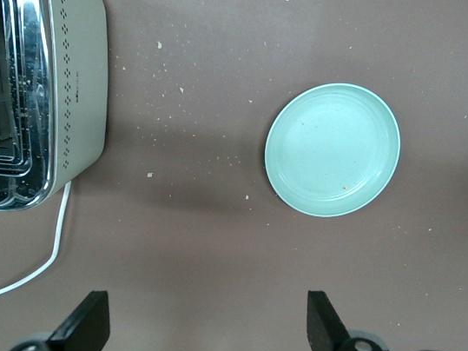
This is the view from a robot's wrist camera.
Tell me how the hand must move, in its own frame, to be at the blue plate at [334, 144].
Right: 6.5in, then up: 2.8in, then forward: 13.5in.
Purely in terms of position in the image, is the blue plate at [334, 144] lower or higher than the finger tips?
Higher.
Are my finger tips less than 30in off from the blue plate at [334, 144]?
Yes.
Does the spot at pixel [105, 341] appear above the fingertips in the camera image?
No.
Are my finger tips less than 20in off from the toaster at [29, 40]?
Yes.
